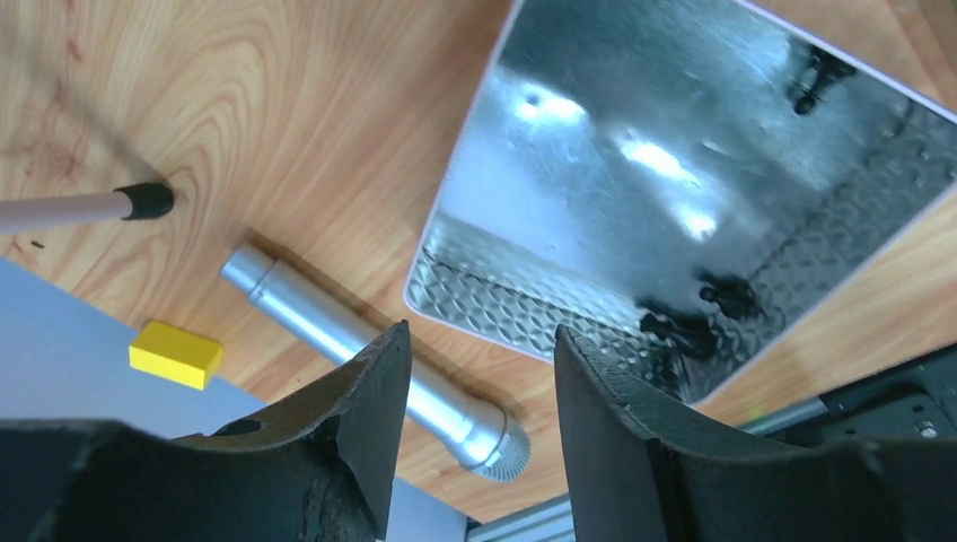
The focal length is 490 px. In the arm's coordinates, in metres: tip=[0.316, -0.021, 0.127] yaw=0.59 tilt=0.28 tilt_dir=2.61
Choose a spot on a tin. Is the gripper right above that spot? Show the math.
Tin: pixel (632, 169)
Spot straight below the gripper: (513, 175)
Offset right in the image ~ 0.056 m
Offset up in the image ~ 0.007 m
Image right, in the arm's axes = (cos(yaw), sin(yaw)) = (cos(0.59), sin(0.59)) = (0.831, 0.556)
Image up, in the arm's axes = (-sin(yaw), cos(yaw)) = (-0.556, 0.831)
Move = offset right * image right + offset up * image up = 0.056 * (0.831, 0.556) + 0.007 * (-0.556, 0.831) = (0.043, 0.037) m
Goal = tip + move = (0.316, -0.021) + (0.043, 0.037) = (0.359, 0.016) m
Length of the move = sqrt(0.043**2 + 0.037**2) = 0.057 m
Lined up (within 0.02 m)? 0.057 >= 0.02, so no
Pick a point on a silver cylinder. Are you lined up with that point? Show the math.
Silver cylinder: pixel (322, 318)
Spot straight below the gripper: (513, 175)
Offset right in the image ~ -0.106 m
Offset up in the image ~ -0.089 m
Image right, in the arm's axes = (cos(yaw), sin(yaw)) = (cos(0.59), sin(0.59)) = (0.831, 0.556)
Image up, in the arm's axes = (-sin(yaw), cos(yaw)) = (-0.556, 0.831)
Move = offset right * image right + offset up * image up = -0.106 * (0.831, 0.556) + (-0.089) * (-0.556, 0.831) = (-0.039, -0.133) m
Goal = tip + move = (0.316, -0.021) + (-0.039, -0.133) = (0.277, -0.154) m
Length of the move = sqrt((-0.039)**2 + (-0.133)**2) = 0.139 m
Lined up (within 0.02 m)? 0.139 >= 0.02, so no
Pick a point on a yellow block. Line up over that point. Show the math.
Yellow block: pixel (175, 351)
Spot straight below the gripper: (513, 175)
Offset right in the image ~ -0.224 m
Offset up in the image ~ -0.138 m
Image right, in the arm's axes = (cos(yaw), sin(yaw)) = (cos(0.59), sin(0.59)) = (0.831, 0.556)
Image up, in the arm's axes = (-sin(yaw), cos(yaw)) = (-0.556, 0.831)
Move = offset right * image right + offset up * image up = -0.224 * (0.831, 0.556) + (-0.138) * (-0.556, 0.831) = (-0.109, -0.239) m
Goal = tip + move = (0.316, -0.021) + (-0.109, -0.239) = (0.207, -0.260) m
Length of the move = sqrt((-0.109)**2 + (-0.239)**2) = 0.263 m
Already lined up (within 0.02 m)? 0.263 >= 0.02, so no
